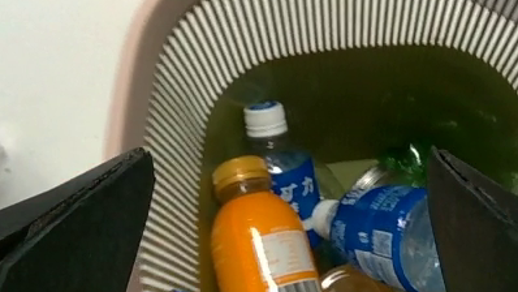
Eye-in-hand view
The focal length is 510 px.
Query: Which half of a non-mirrored copy of this photo contains the part of the bin at x=463, y=30, left or right? Format: JSON
Result: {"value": "right"}
Query: Were the photo printed and hung upside down on a wall, which of the orange bottle at x=267, y=277 or the blue-labelled bottle at x=302, y=180 would be seen nearer the floor? Format: JSON
Result: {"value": "the blue-labelled bottle"}
